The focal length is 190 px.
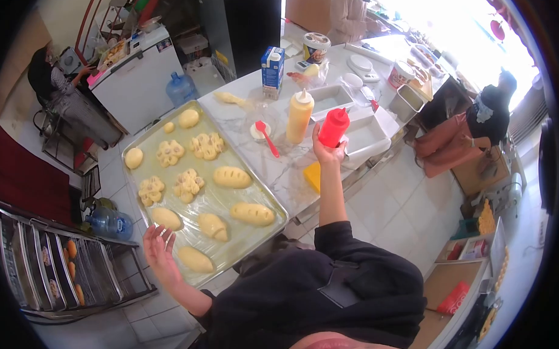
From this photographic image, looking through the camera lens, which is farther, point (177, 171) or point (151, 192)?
point (177, 171)

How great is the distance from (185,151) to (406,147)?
1880 mm

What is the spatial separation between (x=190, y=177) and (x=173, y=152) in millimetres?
120

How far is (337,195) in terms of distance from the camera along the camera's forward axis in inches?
16.21

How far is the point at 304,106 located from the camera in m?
0.459

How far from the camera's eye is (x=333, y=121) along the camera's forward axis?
0.442 m

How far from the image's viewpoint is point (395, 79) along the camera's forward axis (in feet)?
2.404

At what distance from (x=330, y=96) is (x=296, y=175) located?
1.181ft

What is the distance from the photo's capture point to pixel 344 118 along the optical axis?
1.434 ft

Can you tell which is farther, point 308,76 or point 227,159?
point 308,76

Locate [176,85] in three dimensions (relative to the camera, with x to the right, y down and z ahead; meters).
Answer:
(-0.815, -0.708, 1.194)

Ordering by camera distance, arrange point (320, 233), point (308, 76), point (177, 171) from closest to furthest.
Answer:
point (320, 233)
point (177, 171)
point (308, 76)

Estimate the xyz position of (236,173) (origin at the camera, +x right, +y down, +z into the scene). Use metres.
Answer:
(-0.125, -0.002, 0.537)

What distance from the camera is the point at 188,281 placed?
447mm

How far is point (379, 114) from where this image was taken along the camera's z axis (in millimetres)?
582

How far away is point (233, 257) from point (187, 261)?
0.146 meters

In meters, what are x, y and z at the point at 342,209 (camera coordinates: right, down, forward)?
(0.149, 0.083, 0.419)

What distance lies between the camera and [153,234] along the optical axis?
290 mm

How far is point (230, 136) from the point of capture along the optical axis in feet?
1.994

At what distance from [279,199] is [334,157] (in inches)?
8.79

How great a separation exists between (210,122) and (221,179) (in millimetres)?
231

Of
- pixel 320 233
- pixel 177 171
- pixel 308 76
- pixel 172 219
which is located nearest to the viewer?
pixel 320 233

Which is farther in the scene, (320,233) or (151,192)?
(151,192)
